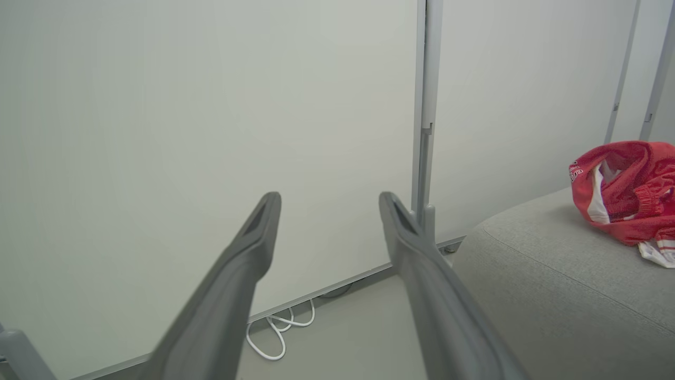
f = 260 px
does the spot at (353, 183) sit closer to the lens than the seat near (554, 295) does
no

